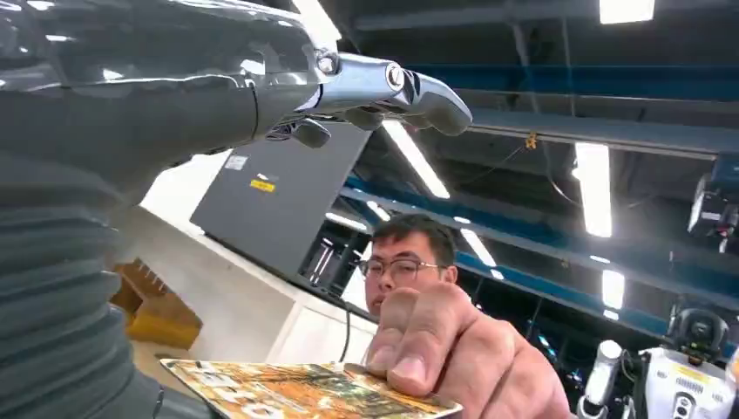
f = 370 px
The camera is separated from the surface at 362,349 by 608 mm.
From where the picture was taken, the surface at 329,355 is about 549 mm away.
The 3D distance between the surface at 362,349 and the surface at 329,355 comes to 75 mm.
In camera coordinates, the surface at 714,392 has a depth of 1441 mm.
